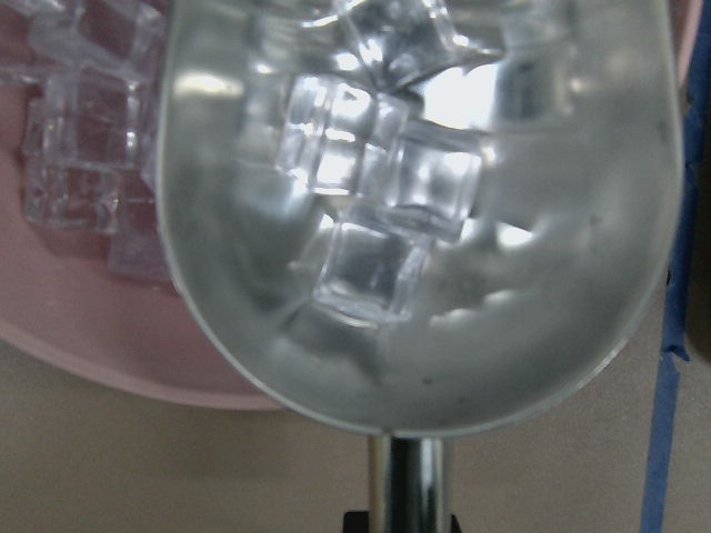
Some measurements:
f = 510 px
### distance from camera to the point at column 693, row 244?
1: 35 millimetres
2: 218 millimetres
3: 65 millimetres
4: 119 millimetres
2

### The point at column 349, row 500 from the point at column 11, row 211, distance?
1: 165 millimetres
2: 83 millimetres
3: 42 millimetres
4: 328 millimetres
1

### Of the point at column 11, row 211 and the point at column 349, row 500, which lies nearer to the camera?
1: the point at column 11, row 211
2: the point at column 349, row 500
1

